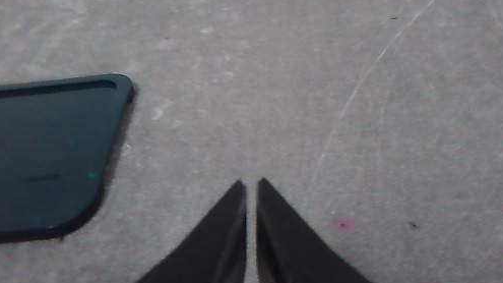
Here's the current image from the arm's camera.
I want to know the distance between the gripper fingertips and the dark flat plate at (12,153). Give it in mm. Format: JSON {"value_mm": 261}
